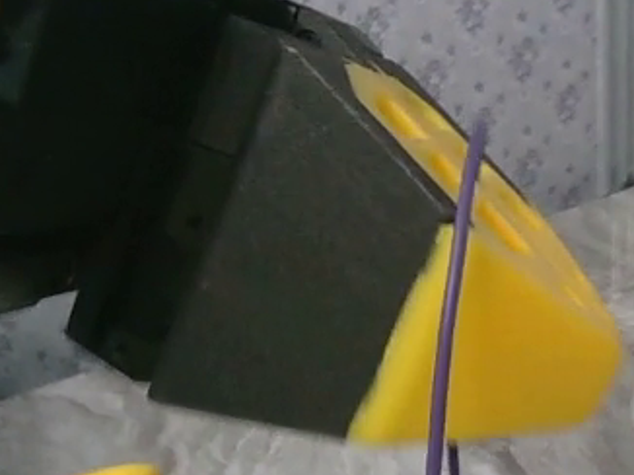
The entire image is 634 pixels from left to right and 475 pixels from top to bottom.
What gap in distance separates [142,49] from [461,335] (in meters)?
0.059

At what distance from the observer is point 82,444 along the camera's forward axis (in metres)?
0.610

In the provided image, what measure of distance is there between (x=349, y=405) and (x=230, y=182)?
0.120 ft

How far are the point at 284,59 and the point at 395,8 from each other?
663 mm

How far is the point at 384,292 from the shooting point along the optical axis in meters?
0.103

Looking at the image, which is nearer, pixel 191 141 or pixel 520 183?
pixel 191 141

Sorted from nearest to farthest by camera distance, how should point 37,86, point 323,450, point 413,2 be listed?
1. point 37,86
2. point 323,450
3. point 413,2

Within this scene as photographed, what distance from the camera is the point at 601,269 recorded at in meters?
0.695

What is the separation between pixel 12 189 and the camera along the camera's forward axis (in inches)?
4.11

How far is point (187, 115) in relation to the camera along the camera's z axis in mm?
119

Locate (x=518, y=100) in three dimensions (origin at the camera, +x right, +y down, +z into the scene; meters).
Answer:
(0.224, -0.152, 0.821)

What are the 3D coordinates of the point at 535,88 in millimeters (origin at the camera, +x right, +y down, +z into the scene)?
(244, -166, 823)

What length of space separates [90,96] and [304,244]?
0.116 feet

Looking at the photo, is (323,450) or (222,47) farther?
(323,450)

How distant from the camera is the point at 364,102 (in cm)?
10.8

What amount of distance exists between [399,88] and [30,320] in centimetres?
66.8

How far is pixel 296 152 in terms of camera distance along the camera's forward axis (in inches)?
4.20

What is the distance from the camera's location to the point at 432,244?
99 mm

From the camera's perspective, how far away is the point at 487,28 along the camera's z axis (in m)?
0.774

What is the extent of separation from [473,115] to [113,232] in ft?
2.379

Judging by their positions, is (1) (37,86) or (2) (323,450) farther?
(2) (323,450)

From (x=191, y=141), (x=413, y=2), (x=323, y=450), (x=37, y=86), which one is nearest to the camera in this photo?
(x=37, y=86)

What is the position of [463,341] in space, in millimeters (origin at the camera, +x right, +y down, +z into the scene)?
(20, 14, 102)
